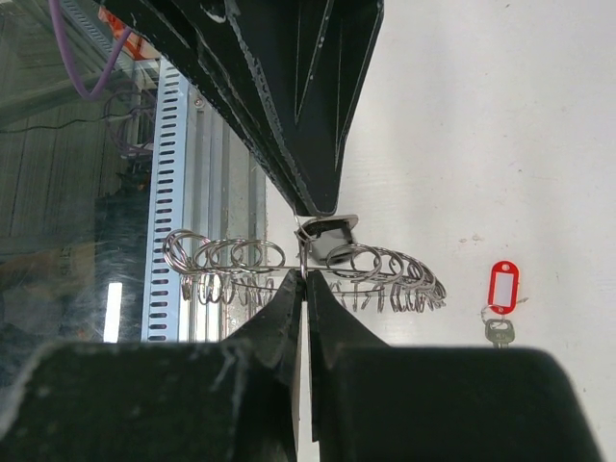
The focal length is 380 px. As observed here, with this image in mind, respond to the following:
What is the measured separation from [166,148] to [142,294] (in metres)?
0.163

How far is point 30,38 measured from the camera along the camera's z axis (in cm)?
53.0

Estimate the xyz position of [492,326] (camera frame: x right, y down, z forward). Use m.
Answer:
(0.164, 0.083, 0.333)

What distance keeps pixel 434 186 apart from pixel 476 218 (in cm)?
5.1

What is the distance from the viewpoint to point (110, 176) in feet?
1.377

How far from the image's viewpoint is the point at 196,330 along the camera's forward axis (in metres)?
0.365

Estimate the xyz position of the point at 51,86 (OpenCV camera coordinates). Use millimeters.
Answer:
(-325, -186, 466)

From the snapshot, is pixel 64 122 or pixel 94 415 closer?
pixel 94 415

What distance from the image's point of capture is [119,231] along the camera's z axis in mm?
401

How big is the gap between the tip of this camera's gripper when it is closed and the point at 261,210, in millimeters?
247

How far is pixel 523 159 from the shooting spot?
0.366 meters

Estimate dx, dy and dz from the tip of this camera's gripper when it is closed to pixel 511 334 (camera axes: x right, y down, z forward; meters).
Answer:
(0.181, 0.072, 0.180)

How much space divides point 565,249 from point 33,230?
21.67 inches

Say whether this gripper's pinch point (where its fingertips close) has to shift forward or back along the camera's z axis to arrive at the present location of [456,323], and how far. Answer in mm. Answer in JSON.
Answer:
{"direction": "forward", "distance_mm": 188}

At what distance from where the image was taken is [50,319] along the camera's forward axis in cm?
38.6

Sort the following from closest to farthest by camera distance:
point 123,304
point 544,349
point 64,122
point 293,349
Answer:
point 293,349 < point 544,349 < point 123,304 < point 64,122

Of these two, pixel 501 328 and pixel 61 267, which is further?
pixel 61 267

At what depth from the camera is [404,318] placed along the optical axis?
34.4cm

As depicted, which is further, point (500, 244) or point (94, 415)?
point (500, 244)

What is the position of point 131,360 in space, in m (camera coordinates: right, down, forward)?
(-0.016, 0.011, 0.033)

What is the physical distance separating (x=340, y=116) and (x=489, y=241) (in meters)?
0.266

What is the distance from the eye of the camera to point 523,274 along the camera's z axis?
13.42 inches

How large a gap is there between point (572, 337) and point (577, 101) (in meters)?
0.233

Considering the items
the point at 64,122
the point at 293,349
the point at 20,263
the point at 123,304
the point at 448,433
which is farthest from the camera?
the point at 64,122

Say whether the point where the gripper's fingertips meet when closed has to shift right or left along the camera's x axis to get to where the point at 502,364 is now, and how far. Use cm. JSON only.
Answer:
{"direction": "right", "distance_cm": 1.9}

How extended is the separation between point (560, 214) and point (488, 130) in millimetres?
106

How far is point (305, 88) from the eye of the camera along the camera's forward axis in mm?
126
